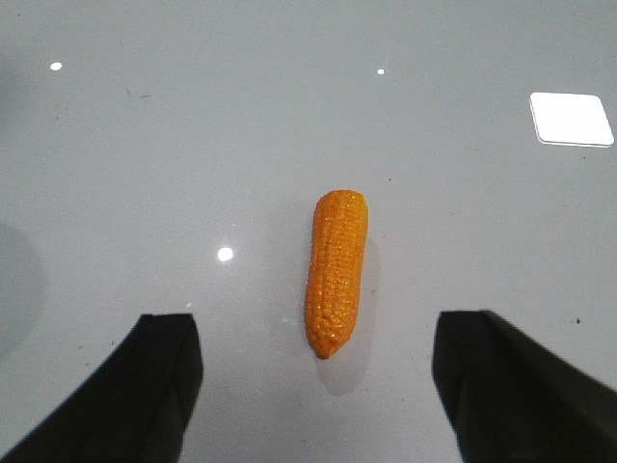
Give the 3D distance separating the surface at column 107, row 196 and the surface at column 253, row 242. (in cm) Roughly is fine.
approx 15 cm

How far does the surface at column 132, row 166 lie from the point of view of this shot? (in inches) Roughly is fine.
Estimated at 18 in.

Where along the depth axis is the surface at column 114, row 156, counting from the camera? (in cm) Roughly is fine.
It's 47 cm away.

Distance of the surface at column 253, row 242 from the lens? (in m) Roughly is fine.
I'd estimate 0.40 m.

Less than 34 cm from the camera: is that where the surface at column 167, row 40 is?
Nope

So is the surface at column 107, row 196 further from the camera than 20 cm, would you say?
Yep

